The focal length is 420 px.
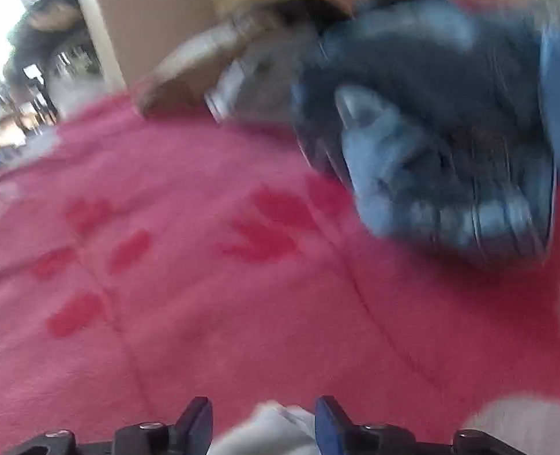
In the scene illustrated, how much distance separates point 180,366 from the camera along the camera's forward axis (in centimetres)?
23.0

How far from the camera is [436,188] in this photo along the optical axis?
0.254 metres

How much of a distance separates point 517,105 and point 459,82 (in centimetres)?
6.4

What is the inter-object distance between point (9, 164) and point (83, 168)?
0.173m

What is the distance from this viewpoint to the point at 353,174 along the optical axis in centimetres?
29.4

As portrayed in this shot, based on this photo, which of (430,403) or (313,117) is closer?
(430,403)

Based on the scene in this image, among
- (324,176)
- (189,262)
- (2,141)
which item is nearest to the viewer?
(189,262)

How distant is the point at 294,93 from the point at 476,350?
25.4cm

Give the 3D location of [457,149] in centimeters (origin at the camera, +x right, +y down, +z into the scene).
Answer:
(14.3, -6.8, 32.8)

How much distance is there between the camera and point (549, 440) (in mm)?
161

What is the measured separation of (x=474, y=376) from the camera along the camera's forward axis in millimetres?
198

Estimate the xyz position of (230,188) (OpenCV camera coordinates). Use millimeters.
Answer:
(-42, -35, 377)

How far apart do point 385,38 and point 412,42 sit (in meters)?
0.025

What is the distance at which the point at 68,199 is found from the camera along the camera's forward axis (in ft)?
1.378

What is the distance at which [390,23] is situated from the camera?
38.3 cm

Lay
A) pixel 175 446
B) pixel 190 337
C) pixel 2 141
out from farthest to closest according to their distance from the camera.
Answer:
1. pixel 2 141
2. pixel 190 337
3. pixel 175 446

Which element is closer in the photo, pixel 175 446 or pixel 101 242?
pixel 175 446

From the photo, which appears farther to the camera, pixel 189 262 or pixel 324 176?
pixel 324 176

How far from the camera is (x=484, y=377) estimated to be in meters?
0.197

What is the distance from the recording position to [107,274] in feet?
1.017

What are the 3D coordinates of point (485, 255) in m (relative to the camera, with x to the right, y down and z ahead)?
(0.114, 0.012, 0.221)

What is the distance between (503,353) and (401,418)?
0.234 ft

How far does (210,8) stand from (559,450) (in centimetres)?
163.5
